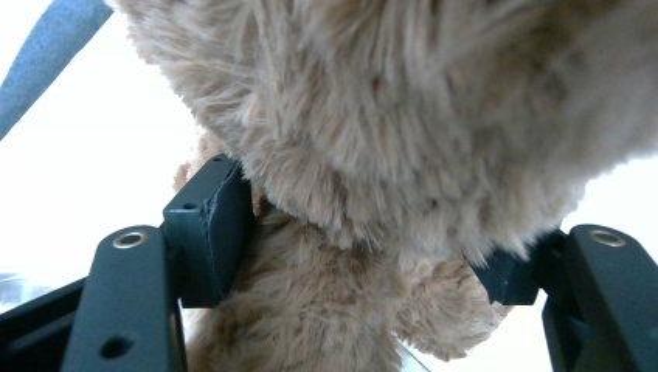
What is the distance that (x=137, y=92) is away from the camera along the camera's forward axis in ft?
1.08

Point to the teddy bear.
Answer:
(373, 225)

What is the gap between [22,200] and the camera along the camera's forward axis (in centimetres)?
31.1

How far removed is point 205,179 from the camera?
8.5 centimetres

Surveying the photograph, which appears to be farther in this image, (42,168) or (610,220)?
(42,168)

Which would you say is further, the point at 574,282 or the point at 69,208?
the point at 69,208

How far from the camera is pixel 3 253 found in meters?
0.30

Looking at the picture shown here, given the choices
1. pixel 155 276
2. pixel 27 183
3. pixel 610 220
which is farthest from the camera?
pixel 27 183

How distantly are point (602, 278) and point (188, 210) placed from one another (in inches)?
3.22

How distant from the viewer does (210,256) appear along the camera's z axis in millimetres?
76

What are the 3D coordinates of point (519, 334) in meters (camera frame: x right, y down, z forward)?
(0.135, 0.105, 0.237)

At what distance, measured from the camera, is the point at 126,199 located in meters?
0.30

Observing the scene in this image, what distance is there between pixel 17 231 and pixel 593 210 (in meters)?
0.49

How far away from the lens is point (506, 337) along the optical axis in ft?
0.78

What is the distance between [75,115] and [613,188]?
482 mm

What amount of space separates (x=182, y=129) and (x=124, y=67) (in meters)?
0.10

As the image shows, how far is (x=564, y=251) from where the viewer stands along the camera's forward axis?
72 mm

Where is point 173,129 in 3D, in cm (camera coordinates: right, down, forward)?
(-14.6, -5.3, 31.4)
